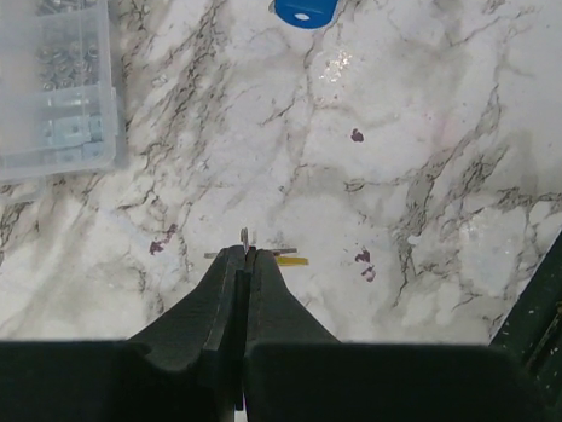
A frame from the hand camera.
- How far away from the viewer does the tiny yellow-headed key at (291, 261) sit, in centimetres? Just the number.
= 30.4
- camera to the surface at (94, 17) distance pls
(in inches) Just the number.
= 11.5
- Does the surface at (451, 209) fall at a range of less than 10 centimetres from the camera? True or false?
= False.
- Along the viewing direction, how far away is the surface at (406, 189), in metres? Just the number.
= 0.306
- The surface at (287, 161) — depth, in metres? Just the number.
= 0.312
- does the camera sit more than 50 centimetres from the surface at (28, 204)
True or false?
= False.
